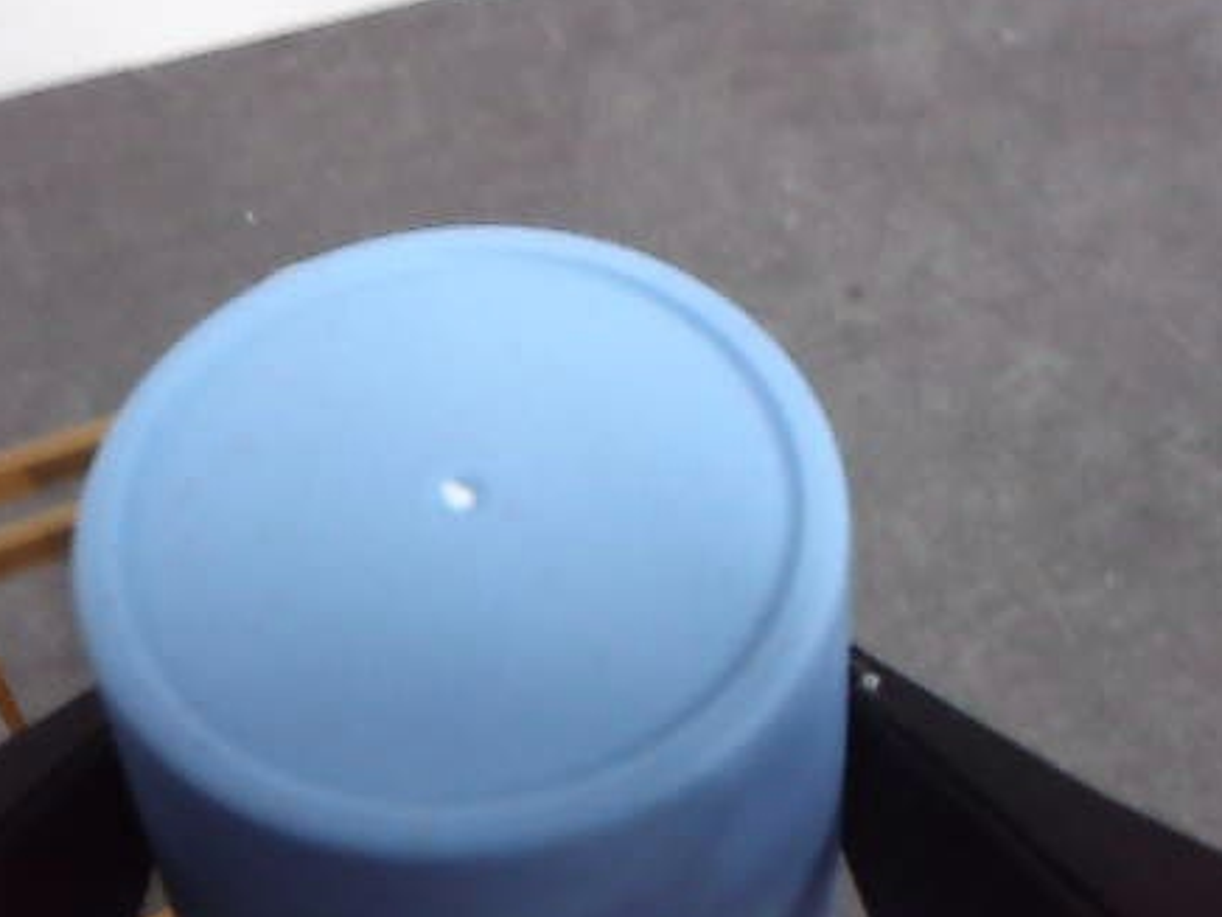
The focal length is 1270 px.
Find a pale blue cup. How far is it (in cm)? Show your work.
Location: (466, 528)
Edges: (96, 666), (845, 666)
Span in the image = 845 - 96 = 749 px
True span ≈ 5.2 cm
Depth = focal length · true span / span in the image = 1270 · 5.2 / 749 = 8.8 cm
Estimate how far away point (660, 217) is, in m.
0.49
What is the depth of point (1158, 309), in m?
0.45
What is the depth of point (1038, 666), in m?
0.35
